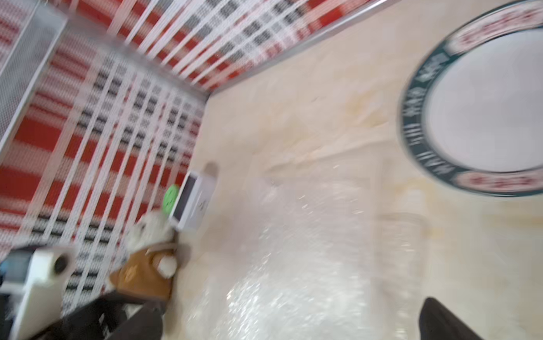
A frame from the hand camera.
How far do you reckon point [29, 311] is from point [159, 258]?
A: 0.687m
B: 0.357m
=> B
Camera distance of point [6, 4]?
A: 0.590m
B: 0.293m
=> A
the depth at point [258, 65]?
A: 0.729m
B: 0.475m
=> A
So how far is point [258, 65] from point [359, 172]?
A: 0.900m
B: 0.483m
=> B
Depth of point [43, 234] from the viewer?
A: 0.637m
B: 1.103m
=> A
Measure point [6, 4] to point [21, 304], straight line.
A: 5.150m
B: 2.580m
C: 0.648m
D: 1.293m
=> C
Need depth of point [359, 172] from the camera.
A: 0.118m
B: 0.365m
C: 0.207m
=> B
